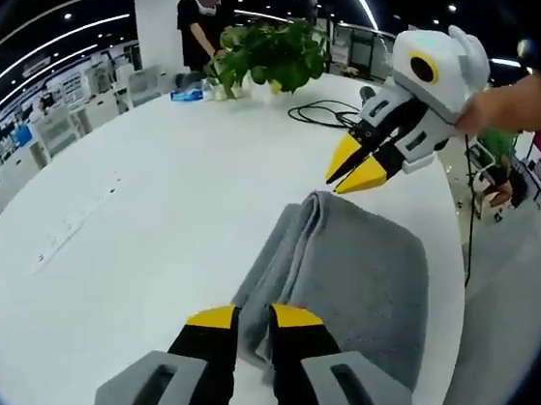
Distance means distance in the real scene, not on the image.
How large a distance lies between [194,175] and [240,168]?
8.0 cm

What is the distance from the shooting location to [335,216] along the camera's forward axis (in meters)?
0.204

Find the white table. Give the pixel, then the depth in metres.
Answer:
[153,200], 0.283 metres

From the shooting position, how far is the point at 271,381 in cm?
12.5

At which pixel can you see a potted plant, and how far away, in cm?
(269, 55), 46.3 cm

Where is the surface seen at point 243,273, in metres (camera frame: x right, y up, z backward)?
(-0.028, -0.074, -0.206)

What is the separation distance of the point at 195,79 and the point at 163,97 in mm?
327

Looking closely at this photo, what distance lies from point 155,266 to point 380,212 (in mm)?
315

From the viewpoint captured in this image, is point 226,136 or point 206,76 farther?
point 206,76

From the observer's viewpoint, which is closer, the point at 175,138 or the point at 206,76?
the point at 175,138

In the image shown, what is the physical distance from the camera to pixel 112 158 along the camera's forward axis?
0.394 metres

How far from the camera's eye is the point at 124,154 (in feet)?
1.322

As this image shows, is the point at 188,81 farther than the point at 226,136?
Yes

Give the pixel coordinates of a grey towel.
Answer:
(351, 268)

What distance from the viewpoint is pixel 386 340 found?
124 mm

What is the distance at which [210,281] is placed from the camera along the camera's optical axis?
0.196 meters

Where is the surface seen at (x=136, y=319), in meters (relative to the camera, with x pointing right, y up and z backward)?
(-0.138, -0.120, -0.154)

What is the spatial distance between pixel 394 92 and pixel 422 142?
0.061 metres

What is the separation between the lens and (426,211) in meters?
0.284

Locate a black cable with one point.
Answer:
[322,111]

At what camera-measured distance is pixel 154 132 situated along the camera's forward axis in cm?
48.0

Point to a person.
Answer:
[201,21]
